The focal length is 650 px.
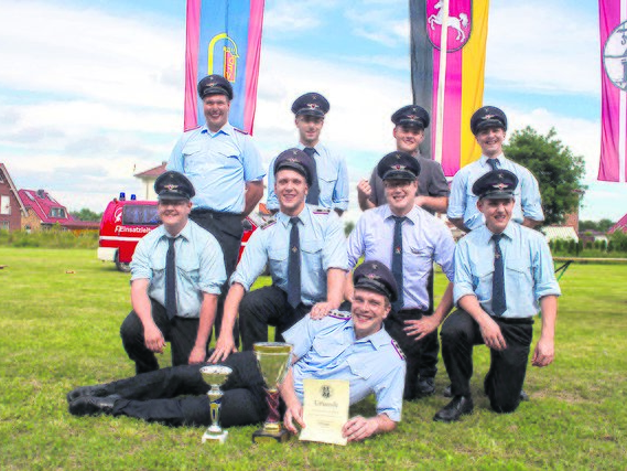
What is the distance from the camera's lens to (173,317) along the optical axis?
4006 mm

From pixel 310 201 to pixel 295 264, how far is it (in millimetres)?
809

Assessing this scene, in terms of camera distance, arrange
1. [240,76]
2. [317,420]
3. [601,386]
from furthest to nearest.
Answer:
1. [240,76]
2. [601,386]
3. [317,420]

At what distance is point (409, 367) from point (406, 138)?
63.1 inches

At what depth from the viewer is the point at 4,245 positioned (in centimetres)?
3355

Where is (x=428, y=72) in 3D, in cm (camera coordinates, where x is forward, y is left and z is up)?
(889, -158, 224)

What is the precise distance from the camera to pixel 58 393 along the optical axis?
13.2ft

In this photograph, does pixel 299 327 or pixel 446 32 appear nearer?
pixel 299 327

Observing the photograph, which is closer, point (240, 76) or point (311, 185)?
point (311, 185)

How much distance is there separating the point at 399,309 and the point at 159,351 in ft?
4.86

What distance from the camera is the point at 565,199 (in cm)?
4426

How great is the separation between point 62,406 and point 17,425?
39 centimetres

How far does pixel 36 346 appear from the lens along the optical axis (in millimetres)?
5642

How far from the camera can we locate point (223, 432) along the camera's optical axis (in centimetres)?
318

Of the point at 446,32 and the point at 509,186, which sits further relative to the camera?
the point at 446,32

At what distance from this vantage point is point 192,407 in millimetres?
3366

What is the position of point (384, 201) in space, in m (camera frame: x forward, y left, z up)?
(4.76, -0.52, 0.25)

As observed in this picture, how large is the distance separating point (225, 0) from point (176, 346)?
5767 millimetres

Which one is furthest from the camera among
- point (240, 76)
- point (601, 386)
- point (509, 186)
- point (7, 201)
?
point (7, 201)

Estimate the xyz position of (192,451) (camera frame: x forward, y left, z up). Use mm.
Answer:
(2987, 560, -998)

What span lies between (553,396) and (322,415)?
2.02 m

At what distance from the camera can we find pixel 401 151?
14.5 ft

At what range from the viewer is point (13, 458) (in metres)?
2.90
